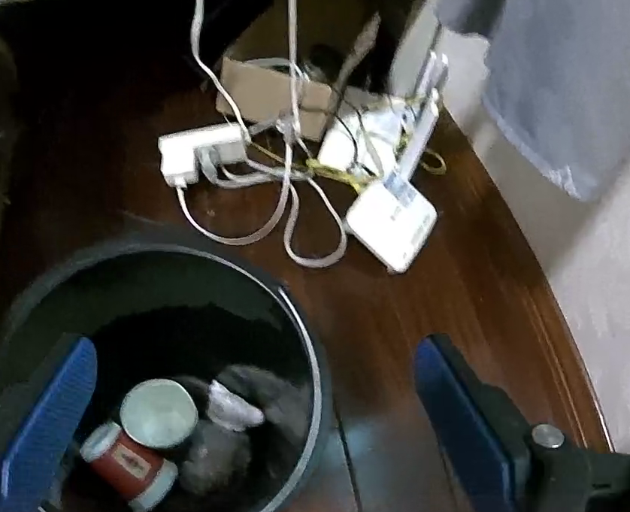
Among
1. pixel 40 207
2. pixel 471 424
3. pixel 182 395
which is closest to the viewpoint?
pixel 471 424

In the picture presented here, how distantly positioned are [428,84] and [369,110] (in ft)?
0.399

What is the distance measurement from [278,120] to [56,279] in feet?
1.496

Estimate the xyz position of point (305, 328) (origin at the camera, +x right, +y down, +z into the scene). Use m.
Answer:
(-0.006, 0.051, 0.322)

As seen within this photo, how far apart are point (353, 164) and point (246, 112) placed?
201mm

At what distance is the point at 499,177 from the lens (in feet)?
2.312

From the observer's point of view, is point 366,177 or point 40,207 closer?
point 40,207

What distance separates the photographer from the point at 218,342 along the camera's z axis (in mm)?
445

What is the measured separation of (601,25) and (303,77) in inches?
20.65

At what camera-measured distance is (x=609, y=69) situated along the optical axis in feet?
0.949

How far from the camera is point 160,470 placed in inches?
15.85

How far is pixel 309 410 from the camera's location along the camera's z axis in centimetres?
30.3

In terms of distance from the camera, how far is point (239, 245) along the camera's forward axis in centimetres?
64.6

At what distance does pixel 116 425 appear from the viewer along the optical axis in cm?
40.7

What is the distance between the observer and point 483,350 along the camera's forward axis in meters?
0.625

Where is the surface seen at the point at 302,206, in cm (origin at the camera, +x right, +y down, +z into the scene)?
(-1.9, -7.6, 70.6)

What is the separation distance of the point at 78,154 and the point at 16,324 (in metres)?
0.482

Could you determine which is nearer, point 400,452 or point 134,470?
point 134,470

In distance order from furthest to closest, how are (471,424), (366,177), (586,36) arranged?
(366,177) → (586,36) → (471,424)

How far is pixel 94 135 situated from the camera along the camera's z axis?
2.311 feet

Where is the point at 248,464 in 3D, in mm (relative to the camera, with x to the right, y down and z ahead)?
(-63, 218, 444)

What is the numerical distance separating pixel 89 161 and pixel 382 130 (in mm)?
509

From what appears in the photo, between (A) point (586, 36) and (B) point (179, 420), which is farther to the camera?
(B) point (179, 420)
